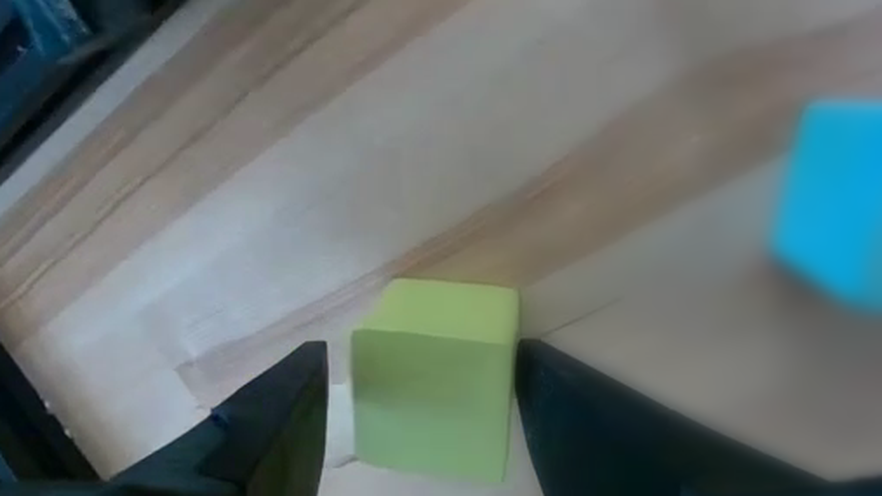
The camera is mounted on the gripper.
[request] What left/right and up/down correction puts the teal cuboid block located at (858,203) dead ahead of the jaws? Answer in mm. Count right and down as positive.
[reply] [59, -37]
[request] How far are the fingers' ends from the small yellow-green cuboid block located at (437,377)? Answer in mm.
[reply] 6
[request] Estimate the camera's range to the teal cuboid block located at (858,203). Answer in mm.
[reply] 81
